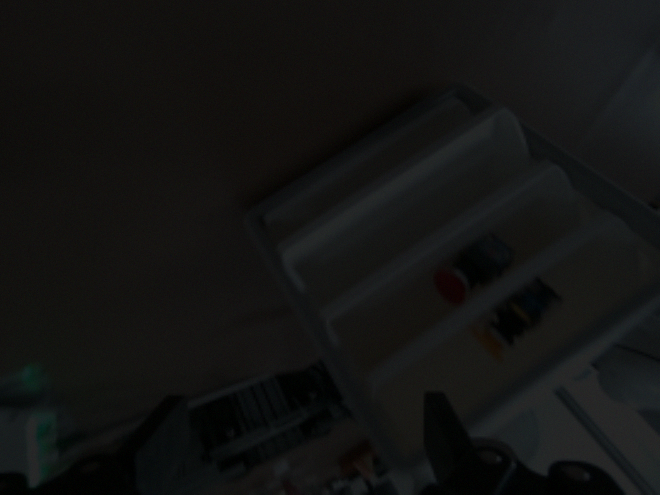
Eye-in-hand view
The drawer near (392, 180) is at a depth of 37.0 cm.
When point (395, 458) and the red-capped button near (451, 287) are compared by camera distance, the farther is the red-capped button near (451, 287).
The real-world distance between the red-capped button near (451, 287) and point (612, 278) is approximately 13.3 cm.
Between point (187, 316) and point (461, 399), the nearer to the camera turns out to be point (461, 399).
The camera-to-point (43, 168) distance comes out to 29.7 cm.
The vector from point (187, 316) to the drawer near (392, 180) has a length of 32.1 cm.
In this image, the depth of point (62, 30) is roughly 24.4 cm.
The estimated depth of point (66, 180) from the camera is 31.2 cm.
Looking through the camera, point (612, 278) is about 33.7 cm away.
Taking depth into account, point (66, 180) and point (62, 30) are 11.4 cm apart.
